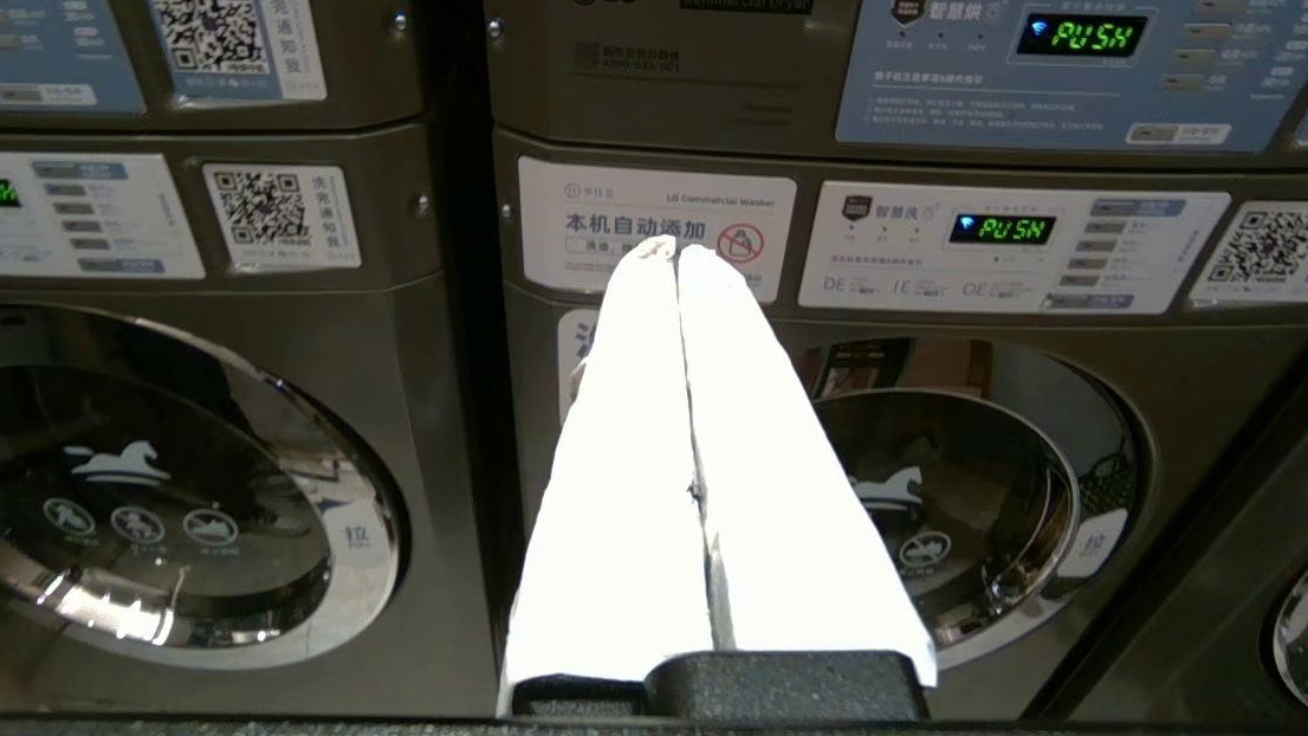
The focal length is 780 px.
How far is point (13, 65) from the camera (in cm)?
50.9
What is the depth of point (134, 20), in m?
0.49
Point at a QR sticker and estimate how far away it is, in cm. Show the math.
Pixel: (206, 6)
Edge pixels: (160, 22), (260, 22)
Span in pixels = 260 - 160 = 100 px
Real span ≈ 6.3 cm
Depth = focal length × real span / span in pixels = 780 × 6.3 / 100 = 49.1 cm
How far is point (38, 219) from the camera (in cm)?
58.5
